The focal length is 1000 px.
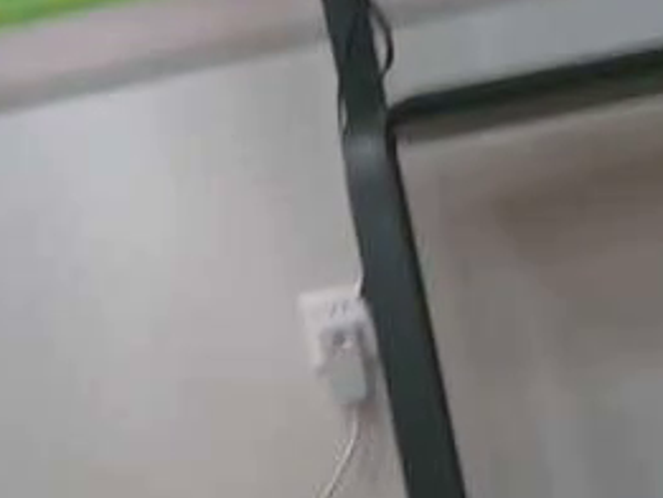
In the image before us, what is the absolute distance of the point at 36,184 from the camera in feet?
3.834

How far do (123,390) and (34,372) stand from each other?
10.3cm

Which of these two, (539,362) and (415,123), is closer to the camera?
(415,123)

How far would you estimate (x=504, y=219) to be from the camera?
108.7 centimetres

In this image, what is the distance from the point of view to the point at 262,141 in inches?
44.28

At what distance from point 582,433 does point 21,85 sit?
721 mm

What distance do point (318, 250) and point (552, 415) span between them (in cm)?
31.8

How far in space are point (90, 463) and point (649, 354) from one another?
25.64 inches

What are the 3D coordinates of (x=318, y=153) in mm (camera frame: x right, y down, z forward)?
(-10, -100, 1114)

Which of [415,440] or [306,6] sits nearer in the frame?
[415,440]

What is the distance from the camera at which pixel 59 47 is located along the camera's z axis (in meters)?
1.155

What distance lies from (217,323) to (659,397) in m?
0.502

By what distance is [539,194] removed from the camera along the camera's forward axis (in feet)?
3.541

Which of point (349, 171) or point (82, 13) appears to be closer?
point (349, 171)

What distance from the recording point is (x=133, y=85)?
1.144 m

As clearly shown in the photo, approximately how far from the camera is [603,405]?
1.078 meters

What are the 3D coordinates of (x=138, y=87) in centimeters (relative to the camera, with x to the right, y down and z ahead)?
(-20.2, -16.9, 114.4)

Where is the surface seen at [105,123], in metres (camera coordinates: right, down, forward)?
(-0.239, -0.131, 1.152)

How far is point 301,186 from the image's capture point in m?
1.121

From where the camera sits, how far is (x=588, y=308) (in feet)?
3.532

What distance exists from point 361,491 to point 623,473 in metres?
0.300
